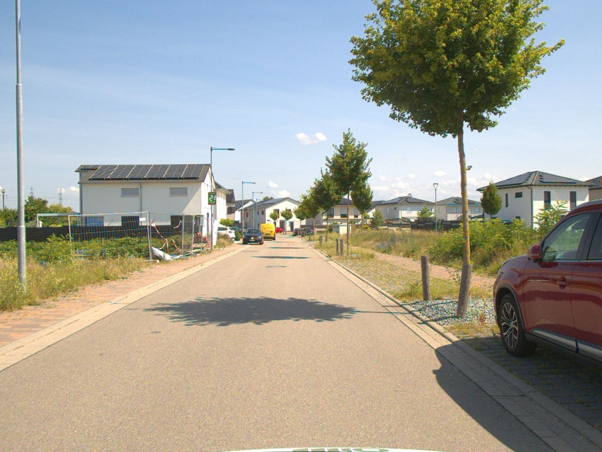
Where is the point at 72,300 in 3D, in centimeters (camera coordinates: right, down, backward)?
(-434, 135, -1163)

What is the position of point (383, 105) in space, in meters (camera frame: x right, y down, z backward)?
(1.57, -2.19, -11.60)

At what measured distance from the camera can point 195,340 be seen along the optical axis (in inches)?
316

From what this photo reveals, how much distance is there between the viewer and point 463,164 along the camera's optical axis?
1035 centimetres

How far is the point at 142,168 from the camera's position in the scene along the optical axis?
59766 millimetres

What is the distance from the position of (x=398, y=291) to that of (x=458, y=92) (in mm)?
4837

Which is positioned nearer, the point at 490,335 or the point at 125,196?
the point at 490,335

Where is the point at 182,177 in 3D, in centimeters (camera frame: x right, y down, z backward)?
(-1117, -432, -5732)

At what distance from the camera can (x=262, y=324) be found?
366 inches

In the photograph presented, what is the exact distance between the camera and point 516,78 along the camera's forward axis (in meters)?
9.46

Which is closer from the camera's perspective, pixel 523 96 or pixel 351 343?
pixel 351 343

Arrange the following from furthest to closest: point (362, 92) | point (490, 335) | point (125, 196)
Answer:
point (125, 196) → point (362, 92) → point (490, 335)

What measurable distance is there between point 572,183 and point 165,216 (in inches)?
2047

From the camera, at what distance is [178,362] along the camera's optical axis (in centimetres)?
683

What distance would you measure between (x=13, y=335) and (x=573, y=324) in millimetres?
6931

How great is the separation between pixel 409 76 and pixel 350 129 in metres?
21.3

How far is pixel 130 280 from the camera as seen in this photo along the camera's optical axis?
16.3m

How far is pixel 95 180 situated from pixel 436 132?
5169cm

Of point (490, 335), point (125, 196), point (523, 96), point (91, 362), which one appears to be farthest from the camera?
point (125, 196)

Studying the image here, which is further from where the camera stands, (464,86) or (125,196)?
(125,196)

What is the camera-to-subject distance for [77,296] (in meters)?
12.2

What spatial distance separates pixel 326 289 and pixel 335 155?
1669 cm

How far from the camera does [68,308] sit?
34.7ft
